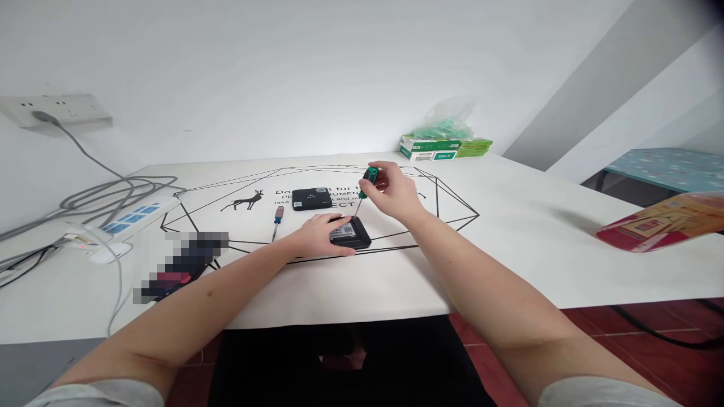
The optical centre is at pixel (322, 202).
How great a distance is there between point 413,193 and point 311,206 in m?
0.26

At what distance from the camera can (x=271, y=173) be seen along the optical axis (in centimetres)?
69.3

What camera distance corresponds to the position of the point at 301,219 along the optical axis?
1.485ft

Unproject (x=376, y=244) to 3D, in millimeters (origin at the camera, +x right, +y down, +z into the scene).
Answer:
(115, 120, 383)

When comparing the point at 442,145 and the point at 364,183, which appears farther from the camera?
the point at 442,145

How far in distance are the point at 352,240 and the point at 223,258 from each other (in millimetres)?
266

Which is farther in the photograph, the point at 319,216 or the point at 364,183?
the point at 319,216

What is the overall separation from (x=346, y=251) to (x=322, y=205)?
0.19 meters

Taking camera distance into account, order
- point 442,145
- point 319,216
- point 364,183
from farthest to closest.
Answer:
point 442,145 → point 319,216 → point 364,183

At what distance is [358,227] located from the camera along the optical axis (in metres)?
0.39

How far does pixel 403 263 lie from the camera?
332 mm

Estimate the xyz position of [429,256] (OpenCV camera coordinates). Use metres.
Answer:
(0.165, 0.110, 0.277)

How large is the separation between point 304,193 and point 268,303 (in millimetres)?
346

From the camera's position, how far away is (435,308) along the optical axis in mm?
271

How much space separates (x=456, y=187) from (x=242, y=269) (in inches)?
25.30

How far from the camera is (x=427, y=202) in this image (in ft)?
1.63

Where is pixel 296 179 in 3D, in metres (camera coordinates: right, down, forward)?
(-0.097, -0.110, 0.649)

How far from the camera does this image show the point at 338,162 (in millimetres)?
773

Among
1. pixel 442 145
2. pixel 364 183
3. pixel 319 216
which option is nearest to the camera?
pixel 364 183

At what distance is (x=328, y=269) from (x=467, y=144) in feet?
2.74

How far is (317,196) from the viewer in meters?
0.51

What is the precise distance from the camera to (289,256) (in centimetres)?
31.6
